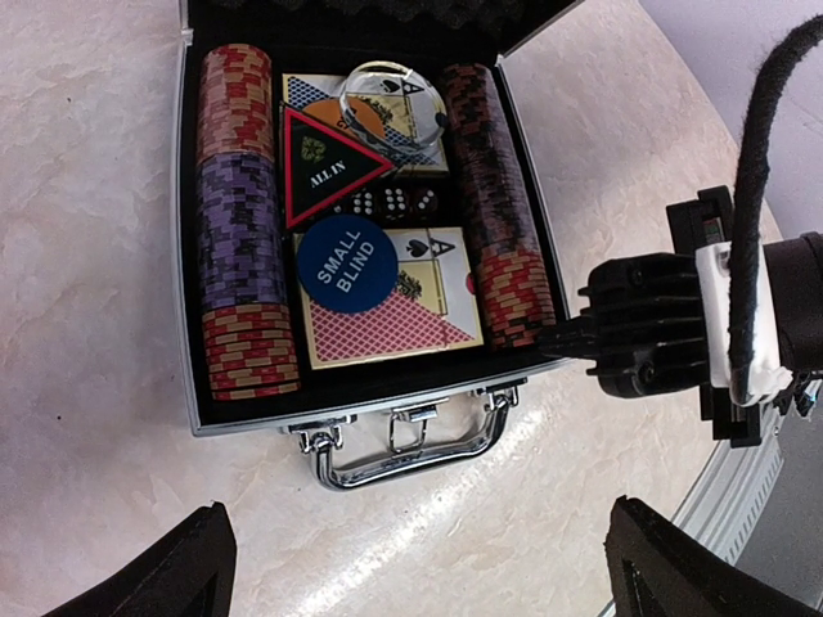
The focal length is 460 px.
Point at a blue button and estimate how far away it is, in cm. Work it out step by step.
Pixel: (347, 256)
Endpoints: (297, 264), (397, 264)
Size in pixels = 397 - 297 = 100 px
Actual size ≈ 4.8 cm
Depth = focal length × actual size / size in pixels = 460 × 4.8 / 100 = 22.1 cm
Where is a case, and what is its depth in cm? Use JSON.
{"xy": [306, 35], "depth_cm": 21.6}
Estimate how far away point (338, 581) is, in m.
0.204
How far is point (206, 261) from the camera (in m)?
0.178
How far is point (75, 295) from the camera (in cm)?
18.2
